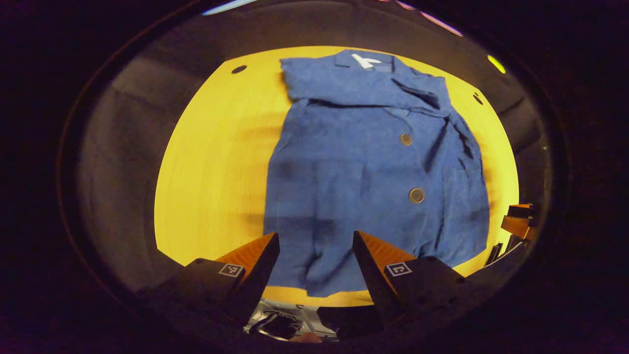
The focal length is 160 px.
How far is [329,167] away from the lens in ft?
0.805

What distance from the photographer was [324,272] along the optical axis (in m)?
0.203

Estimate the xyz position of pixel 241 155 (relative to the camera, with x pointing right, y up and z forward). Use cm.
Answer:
(-14.0, 5.7, 27.4)

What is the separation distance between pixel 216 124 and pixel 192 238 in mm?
307

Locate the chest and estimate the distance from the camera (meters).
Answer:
(354, 86), 0.254 meters

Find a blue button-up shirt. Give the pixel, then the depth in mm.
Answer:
[354,167], 244 mm

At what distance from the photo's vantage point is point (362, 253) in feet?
0.365

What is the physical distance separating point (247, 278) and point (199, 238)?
11.32 inches

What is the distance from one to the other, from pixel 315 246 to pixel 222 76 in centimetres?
60.3

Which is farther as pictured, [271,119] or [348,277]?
[271,119]

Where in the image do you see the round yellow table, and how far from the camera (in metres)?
(221, 162), 0.276 metres

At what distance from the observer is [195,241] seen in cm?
24.9

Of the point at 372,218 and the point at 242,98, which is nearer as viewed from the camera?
the point at 372,218

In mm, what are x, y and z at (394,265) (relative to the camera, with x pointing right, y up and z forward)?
(47, -57, 72)

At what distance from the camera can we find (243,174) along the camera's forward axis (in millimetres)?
266

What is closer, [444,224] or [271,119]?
[444,224]

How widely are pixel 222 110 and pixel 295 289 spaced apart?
469 mm

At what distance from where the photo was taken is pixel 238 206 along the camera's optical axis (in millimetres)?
255

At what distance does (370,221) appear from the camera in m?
0.222

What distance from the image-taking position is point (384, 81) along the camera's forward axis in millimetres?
268
